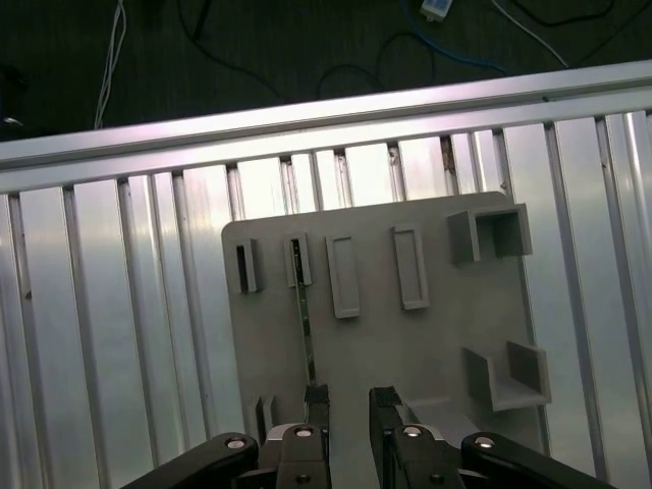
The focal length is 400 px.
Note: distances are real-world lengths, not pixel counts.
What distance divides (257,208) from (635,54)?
1.419 metres

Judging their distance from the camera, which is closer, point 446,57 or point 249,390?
point 249,390

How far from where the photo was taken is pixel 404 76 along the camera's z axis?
1148mm

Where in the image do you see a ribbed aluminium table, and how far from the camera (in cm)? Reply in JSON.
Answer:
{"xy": [102, 326], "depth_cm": 28.9}

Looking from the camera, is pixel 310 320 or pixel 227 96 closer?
pixel 310 320

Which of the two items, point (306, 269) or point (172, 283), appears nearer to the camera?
point (306, 269)

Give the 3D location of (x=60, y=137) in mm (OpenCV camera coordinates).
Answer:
(-193, -82, 290)

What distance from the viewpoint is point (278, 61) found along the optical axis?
114.2 cm

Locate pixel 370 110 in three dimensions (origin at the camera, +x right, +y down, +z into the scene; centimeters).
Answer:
(3.3, -10.3, 29.7)

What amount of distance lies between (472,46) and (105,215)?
1188 millimetres

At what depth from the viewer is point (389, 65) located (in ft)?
3.766

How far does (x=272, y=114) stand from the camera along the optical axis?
296mm

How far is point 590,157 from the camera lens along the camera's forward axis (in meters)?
0.300

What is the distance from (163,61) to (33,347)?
1077mm

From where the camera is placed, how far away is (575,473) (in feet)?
0.312

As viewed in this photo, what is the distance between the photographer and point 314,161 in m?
0.298

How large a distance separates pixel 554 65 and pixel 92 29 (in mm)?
1348

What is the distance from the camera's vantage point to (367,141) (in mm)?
295

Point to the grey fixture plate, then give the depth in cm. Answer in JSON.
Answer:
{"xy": [429, 347], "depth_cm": 28.5}
